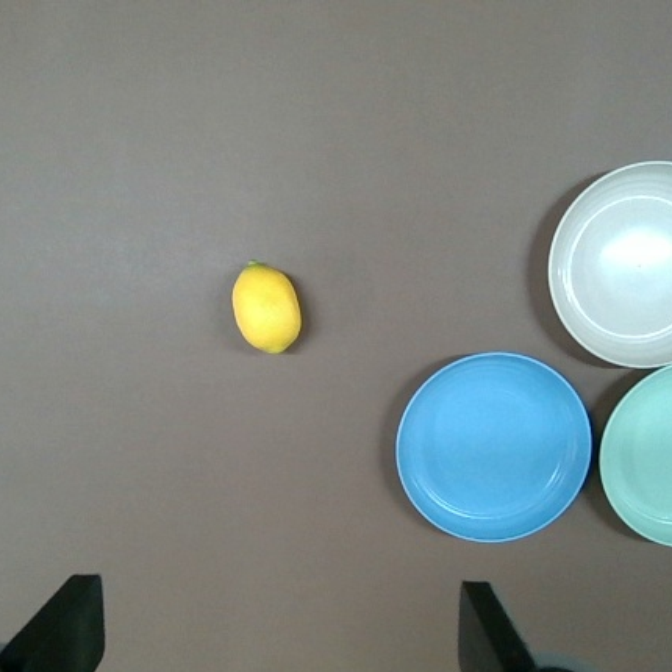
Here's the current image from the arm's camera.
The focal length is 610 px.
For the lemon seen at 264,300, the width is 6.2 cm.
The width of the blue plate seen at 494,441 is 19.4 cm.
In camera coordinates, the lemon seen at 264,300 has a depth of 56.4 cm.
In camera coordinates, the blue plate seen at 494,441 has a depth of 63.0 cm.
